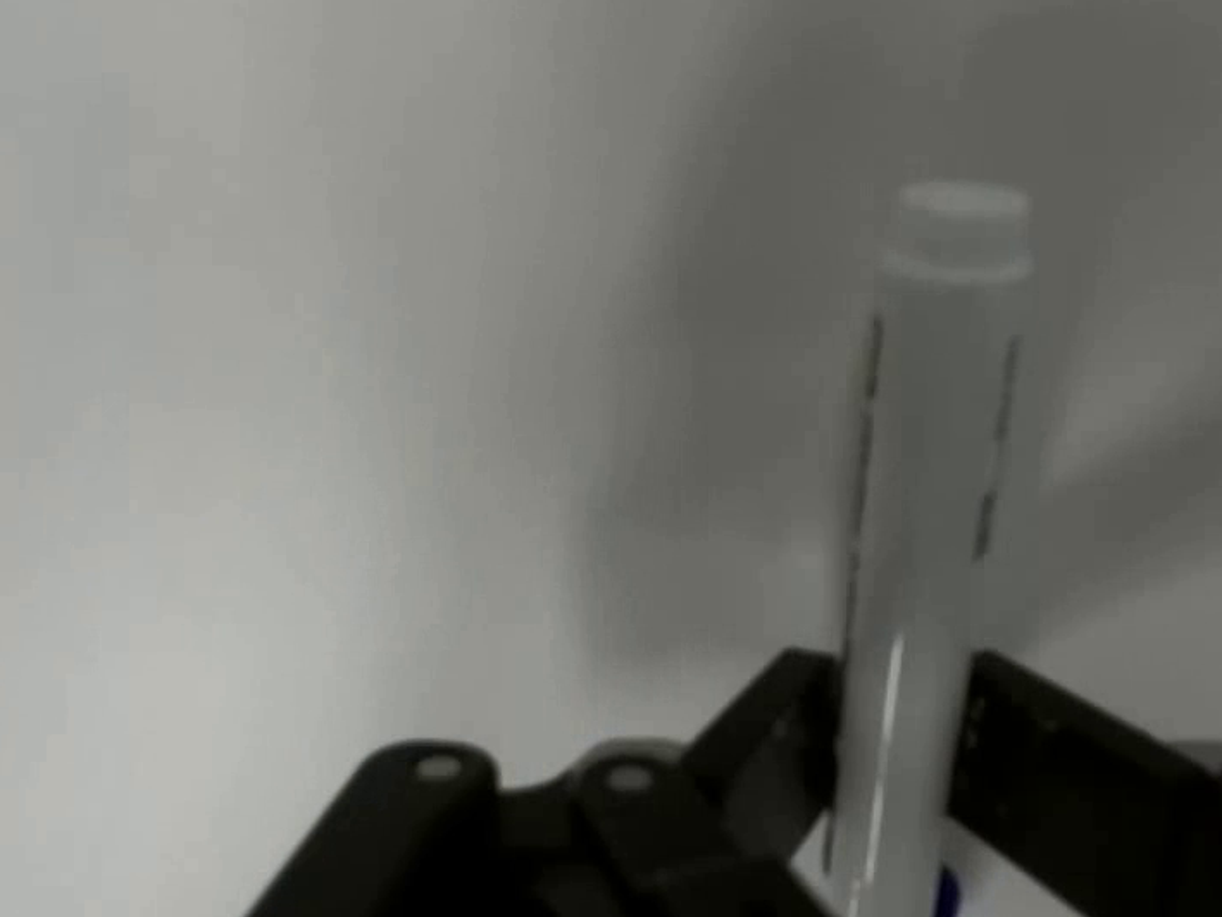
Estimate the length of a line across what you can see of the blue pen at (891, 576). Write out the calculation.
Physical size ≈ 1.5 cm
Opposite edges: (846, 572), (977, 584)
Size in the image = √((977 - 846)² + (584 - 572)²) = 132 px
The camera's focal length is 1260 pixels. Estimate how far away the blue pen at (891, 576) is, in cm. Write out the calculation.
Distance from the camera = focal length · physical size / size in the image = 1260 · 1.5 / 132 = 14.3 cm
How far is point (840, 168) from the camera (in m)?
0.149
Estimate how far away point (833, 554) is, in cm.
17.6
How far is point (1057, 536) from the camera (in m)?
0.174
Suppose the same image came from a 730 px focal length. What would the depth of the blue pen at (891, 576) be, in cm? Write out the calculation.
Distance from the camera = focal length · physical size / size in the image = 730 · 1.5 / 132 = 8.3 cm
